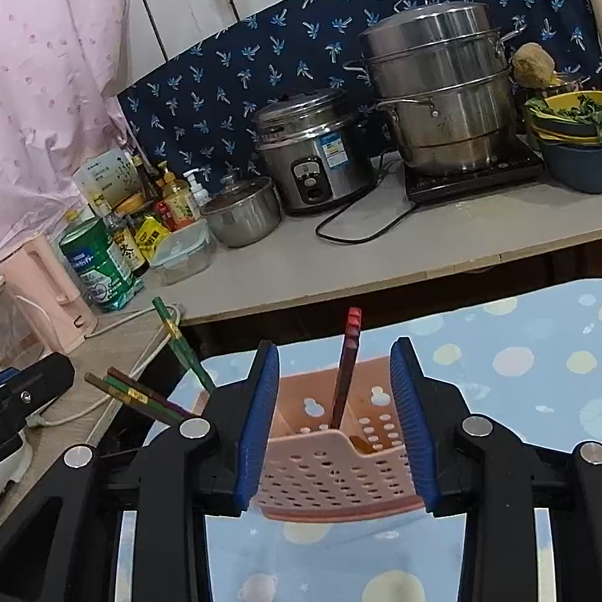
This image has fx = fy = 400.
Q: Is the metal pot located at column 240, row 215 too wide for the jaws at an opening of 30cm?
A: no
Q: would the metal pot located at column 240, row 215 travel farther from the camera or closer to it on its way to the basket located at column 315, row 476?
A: closer
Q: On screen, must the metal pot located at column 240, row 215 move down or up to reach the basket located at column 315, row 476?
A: down
